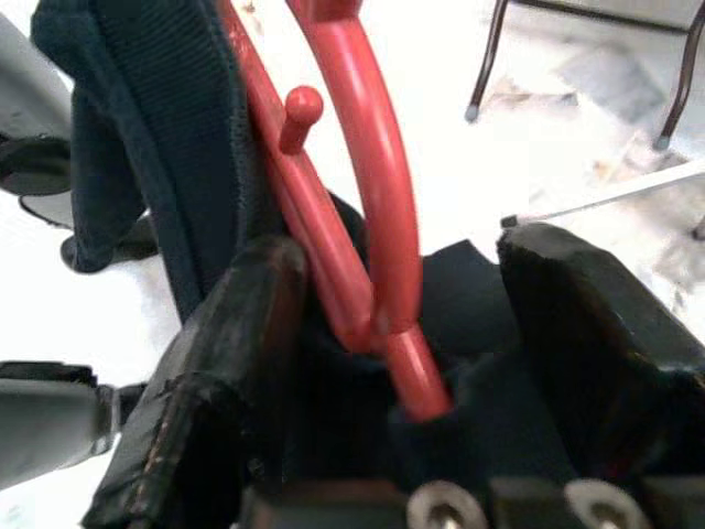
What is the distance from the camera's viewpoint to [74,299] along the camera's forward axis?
0.698 m

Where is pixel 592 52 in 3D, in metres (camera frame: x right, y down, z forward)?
(0.544, -0.465, 1.002)

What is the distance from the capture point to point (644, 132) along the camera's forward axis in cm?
97.5

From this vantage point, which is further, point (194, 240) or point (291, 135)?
point (194, 240)

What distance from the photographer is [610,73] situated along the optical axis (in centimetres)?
99.7

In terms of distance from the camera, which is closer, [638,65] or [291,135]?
[291,135]

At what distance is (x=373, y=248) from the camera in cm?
8.1

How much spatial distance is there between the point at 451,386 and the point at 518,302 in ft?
0.068

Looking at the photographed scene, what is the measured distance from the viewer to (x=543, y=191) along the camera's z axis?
0.890 m

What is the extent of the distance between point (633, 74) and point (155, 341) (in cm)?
114.0

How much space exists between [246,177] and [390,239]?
4.0 cm

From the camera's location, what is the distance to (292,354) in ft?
0.248

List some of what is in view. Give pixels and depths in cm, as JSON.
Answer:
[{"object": "red hook", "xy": [354, 144], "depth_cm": 7.3}]

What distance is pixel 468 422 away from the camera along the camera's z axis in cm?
8.2

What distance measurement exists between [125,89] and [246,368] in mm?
82

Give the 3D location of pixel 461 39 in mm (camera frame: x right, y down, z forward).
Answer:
(235, -468, 950)

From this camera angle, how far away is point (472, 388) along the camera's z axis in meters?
0.085
